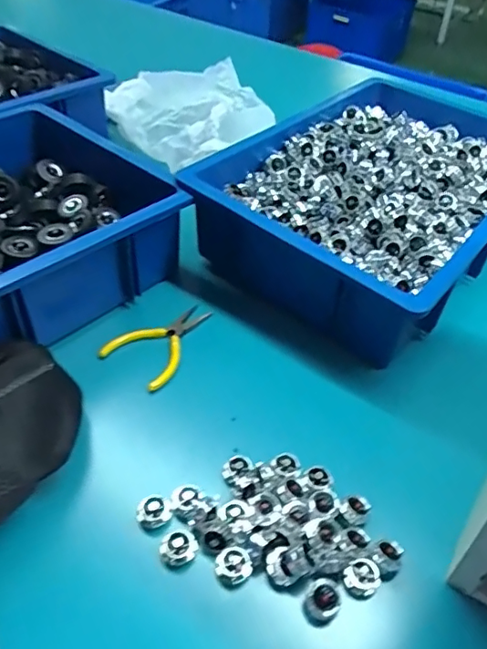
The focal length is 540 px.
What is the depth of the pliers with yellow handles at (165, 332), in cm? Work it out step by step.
Edges: (206, 312), (152, 393)
Real size: about 10.5 cm
Size in pixels = sqrt((206 - 152)^2 + (393 - 312)^2) = 97 px
Depth = focal length * real size / size in pixels = 540 * 10.5 / 97 = 58.5 cm
